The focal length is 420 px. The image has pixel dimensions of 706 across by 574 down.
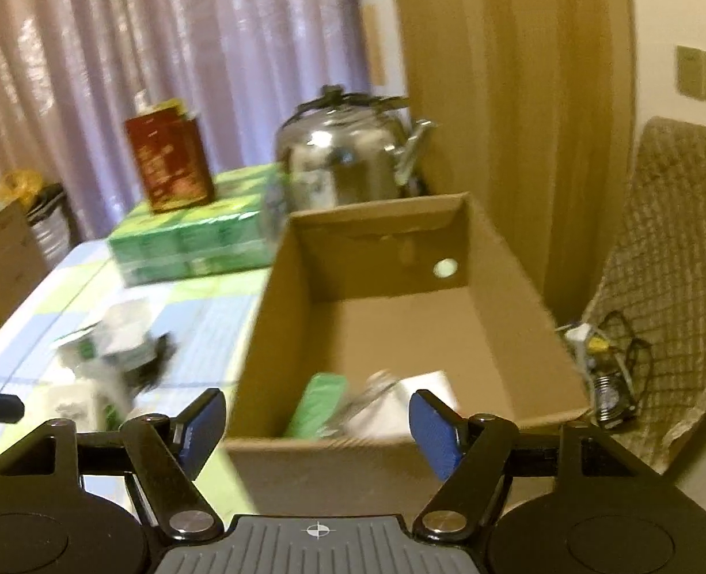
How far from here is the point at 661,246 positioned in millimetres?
640

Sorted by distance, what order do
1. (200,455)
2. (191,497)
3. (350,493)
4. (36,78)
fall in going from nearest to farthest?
(191,497), (200,455), (350,493), (36,78)

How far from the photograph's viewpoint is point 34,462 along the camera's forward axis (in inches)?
2.42

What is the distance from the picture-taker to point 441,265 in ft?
1.77

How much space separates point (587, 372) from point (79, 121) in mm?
1930

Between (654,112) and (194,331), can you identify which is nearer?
(194,331)

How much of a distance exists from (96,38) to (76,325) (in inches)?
52.43

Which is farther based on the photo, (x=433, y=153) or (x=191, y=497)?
(x=433, y=153)

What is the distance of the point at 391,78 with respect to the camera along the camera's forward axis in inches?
34.78

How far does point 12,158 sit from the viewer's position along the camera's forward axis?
1.50 m

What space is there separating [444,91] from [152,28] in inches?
48.76

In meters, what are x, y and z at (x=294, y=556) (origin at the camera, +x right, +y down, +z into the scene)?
(-0.007, 0.035, 0.048)

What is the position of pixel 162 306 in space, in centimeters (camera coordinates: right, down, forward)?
(-28.5, 2.9, 60.2)

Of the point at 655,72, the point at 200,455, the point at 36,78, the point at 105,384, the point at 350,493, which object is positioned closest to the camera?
the point at 200,455

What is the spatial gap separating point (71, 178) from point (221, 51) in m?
0.84

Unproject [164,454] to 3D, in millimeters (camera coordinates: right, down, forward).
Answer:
(-37, 33, 75)

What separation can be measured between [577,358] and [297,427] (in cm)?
71.3

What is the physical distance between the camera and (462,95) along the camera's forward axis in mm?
724

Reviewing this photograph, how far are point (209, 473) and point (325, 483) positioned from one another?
172 mm

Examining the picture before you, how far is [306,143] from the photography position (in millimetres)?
655

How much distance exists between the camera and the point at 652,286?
67.0cm

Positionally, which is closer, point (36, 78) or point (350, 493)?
point (350, 493)

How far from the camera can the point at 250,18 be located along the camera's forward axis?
1.32 meters
